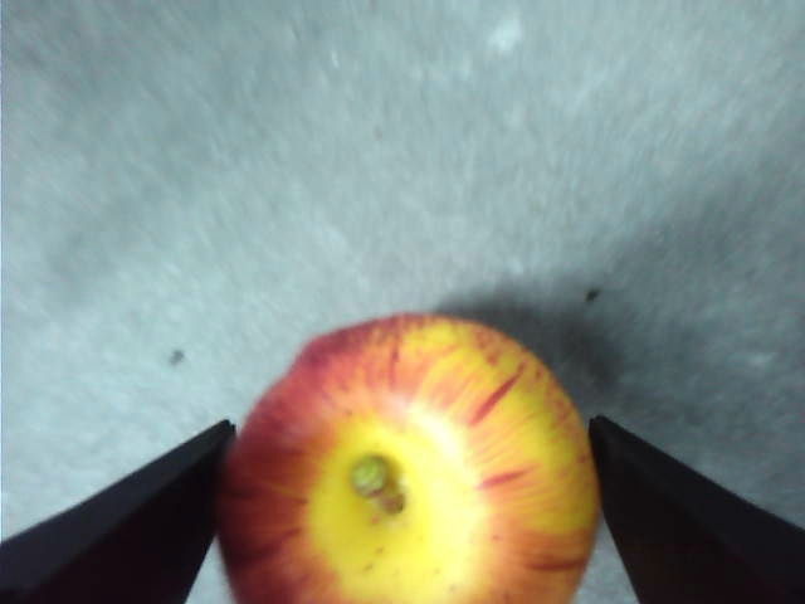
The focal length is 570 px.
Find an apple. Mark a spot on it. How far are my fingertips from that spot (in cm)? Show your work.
Where the fingertips would meet: pixel (417, 436), depth ~ 12.3 cm
Apple: pixel (411, 466), depth ~ 9.0 cm
Forward = object depth - fingertip depth = 9.0 - 12.3 = -3.3 cm
Right of the fingertips ~ -0.1 cm
Down from the fingertips ~ -0.3 cm
Distance = sqrt(forward**2 + right**2 + down**2) = sqrt((-3.3)**2 + (-0.1)**2 + (-0.3)**2) = 3.3 cm
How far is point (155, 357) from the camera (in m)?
0.169
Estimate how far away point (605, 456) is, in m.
0.110
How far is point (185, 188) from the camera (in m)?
0.174
